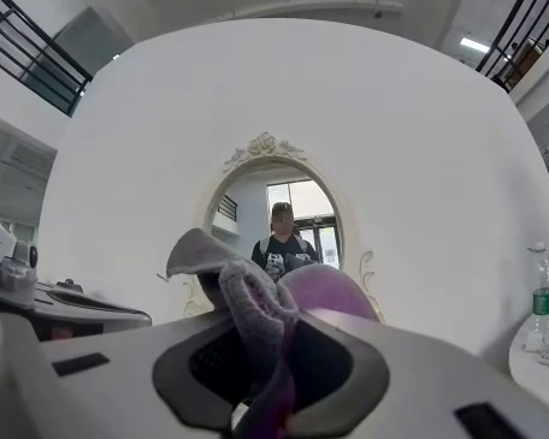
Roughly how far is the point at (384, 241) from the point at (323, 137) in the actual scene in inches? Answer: 15.8 inches
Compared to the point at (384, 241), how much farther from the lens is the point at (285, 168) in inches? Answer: 5.9 inches
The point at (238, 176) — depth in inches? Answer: 26.1 inches
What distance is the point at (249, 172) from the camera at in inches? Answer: 26.1 inches
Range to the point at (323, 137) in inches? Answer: 23.6 inches
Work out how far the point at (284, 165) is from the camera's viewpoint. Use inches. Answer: 25.4 inches
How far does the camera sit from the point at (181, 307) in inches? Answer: 22.1 inches
